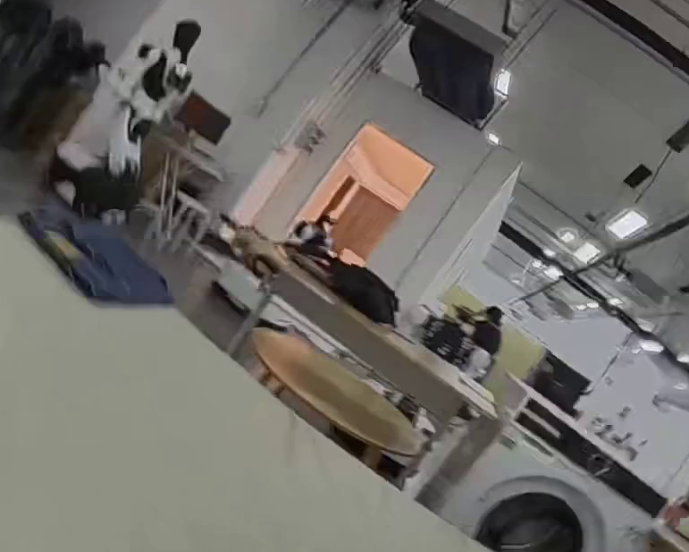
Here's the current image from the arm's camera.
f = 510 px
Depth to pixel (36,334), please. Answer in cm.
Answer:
48
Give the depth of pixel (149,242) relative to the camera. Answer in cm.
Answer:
305
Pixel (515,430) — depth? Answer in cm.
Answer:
133
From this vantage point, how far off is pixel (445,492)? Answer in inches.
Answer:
55
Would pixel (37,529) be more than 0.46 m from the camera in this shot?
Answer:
No
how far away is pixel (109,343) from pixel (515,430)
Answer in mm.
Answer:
1129
